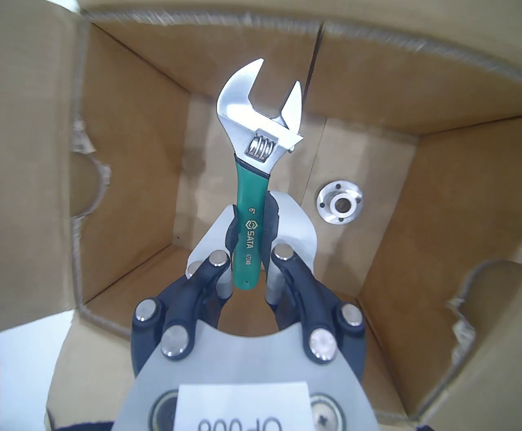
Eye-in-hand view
Q1. To get the round metal flange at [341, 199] out of the picture by the shortest sideways route, do I slide it right or left?
A1. Right

Q2. If the robot kept only the left half of the image, would the round metal flange still be visible?
A2. No

